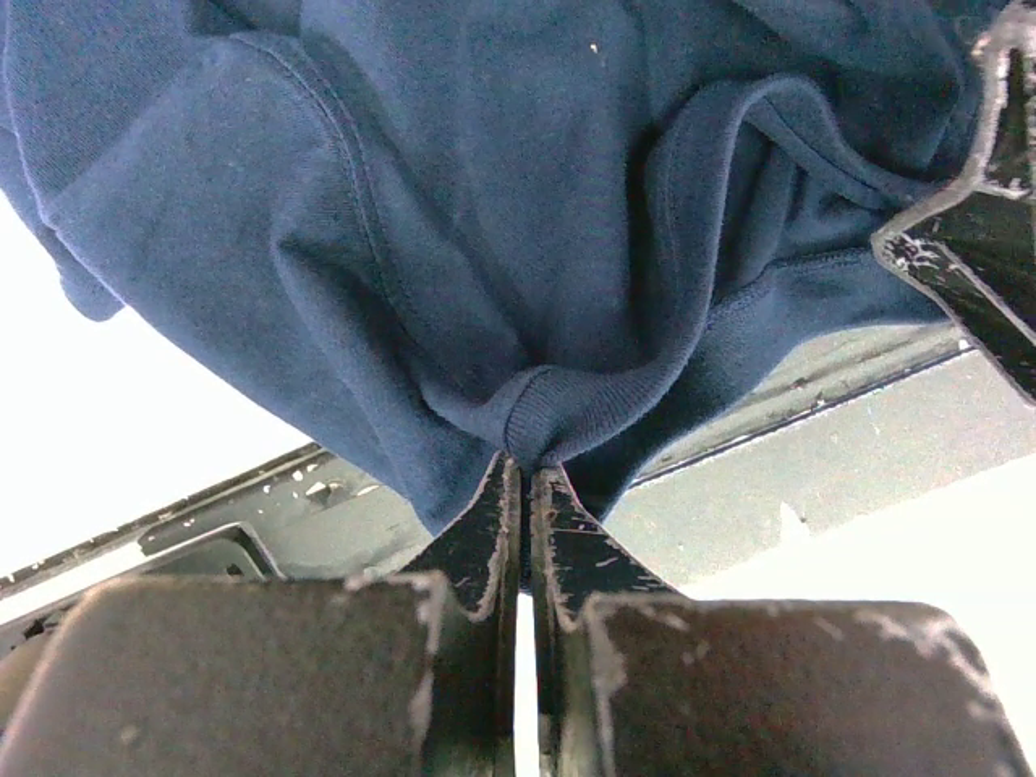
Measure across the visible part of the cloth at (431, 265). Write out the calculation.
Real span ≈ 26.3 cm
Opposite edges: (59, 265), (878, 265)
Span in the image = 878 - 59 = 819 px
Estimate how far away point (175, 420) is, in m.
0.26
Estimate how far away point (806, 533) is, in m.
0.26
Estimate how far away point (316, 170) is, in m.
0.16
